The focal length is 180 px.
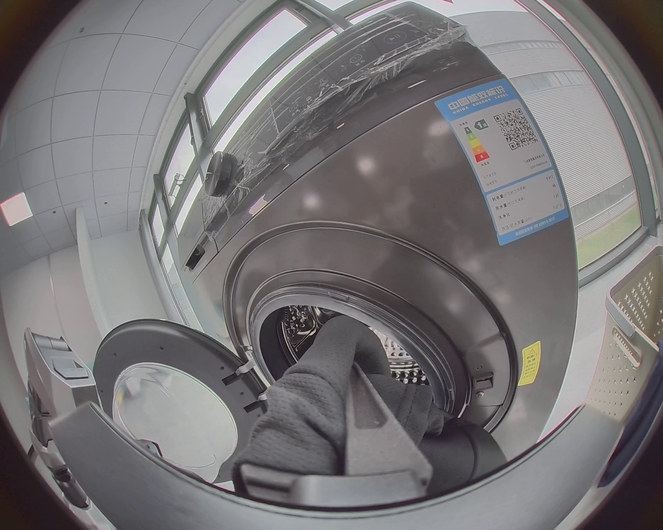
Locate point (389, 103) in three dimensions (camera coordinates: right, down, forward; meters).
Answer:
(0.042, -0.117, 0.099)

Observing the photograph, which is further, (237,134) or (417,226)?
(237,134)

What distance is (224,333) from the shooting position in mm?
349

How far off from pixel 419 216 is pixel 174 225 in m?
3.098

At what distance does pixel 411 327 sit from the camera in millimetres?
151

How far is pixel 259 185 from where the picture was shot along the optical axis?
171 millimetres

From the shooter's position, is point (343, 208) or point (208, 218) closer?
point (343, 208)

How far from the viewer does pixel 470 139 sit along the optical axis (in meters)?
0.084

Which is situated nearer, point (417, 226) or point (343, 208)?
point (417, 226)

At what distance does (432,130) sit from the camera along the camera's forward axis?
0.094 meters

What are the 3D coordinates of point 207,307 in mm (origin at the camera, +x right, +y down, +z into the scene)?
(-288, 100, 355)

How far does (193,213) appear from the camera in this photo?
27.0 centimetres

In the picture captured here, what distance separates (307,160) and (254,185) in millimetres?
70

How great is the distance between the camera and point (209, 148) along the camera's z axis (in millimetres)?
1295

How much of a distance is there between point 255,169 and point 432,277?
0.194 meters

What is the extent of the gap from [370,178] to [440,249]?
0.073 metres

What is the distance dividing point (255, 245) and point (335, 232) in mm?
110

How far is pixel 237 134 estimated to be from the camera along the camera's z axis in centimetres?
17.5

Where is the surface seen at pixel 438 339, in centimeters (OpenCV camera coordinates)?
(9.9, 7.0, 14.3)

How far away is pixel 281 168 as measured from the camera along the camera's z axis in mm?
154

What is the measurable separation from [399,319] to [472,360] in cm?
8.6

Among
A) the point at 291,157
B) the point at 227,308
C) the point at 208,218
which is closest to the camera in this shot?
the point at 291,157

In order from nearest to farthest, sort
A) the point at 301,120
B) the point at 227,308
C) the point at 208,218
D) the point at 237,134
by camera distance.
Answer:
the point at 301,120 < the point at 237,134 < the point at 208,218 < the point at 227,308
